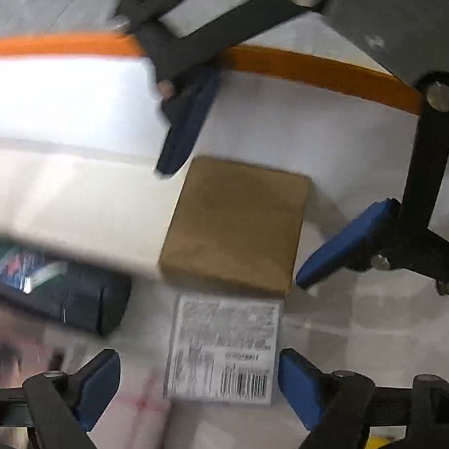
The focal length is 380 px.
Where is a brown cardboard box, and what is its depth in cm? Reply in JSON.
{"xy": [232, 239], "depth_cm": 17.2}
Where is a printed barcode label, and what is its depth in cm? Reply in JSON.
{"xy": [223, 341], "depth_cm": 15.0}
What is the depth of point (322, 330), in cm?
19.4
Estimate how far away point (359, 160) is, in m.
0.157
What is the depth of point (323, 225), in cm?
21.4
